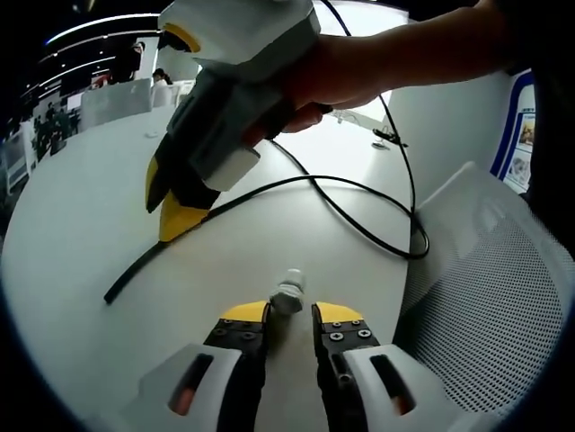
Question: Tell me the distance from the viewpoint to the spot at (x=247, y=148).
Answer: About 3.8 inches.

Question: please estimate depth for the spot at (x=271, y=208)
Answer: About 8.8 inches.

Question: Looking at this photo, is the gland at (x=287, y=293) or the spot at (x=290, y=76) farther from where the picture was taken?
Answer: The gland at (x=287, y=293).

